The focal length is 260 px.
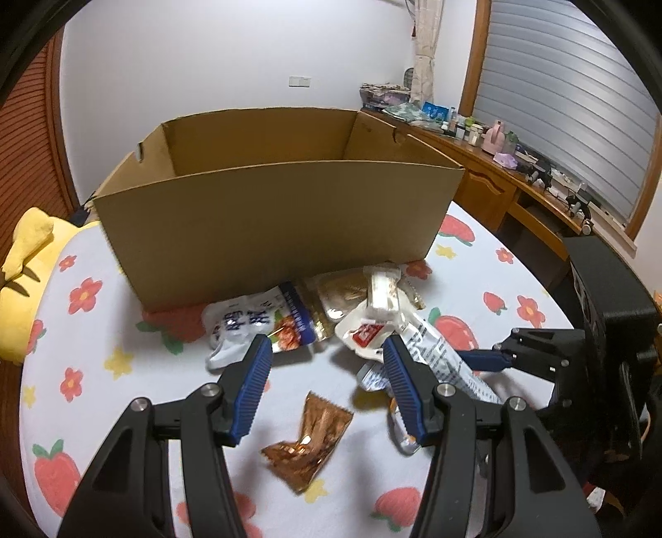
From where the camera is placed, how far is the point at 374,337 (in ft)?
0.582

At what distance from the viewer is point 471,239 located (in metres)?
0.341

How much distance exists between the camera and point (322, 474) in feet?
0.413

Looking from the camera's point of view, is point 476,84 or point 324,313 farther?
point 476,84

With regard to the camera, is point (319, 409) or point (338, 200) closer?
point (319, 409)

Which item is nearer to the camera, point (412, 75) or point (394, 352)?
point (394, 352)

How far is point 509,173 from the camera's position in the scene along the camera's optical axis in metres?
0.965

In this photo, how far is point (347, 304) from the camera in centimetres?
20.4

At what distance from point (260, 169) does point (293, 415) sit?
160mm

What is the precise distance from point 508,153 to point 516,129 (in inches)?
9.47

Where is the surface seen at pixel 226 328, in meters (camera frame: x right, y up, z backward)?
(-0.076, -0.039, -0.175)

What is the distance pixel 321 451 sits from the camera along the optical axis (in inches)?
4.78

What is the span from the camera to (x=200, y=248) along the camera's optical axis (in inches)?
6.47

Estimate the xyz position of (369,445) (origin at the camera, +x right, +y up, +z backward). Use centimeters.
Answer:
(2.8, -11.5, -14.3)

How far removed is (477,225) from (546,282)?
1233mm

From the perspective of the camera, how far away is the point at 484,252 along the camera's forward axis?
0.322 m

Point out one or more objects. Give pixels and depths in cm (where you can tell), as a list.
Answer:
- blue-white pouch (257,327)
- open cardboard box (273,215): 16.9 cm
- wooden sideboard (484,195): 113.1 cm
- yellow plush toy (17,282)
- copper-foil candy (306,439): 12.6 cm
- clear gold-edged packet (344,290)

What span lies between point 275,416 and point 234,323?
7.4cm
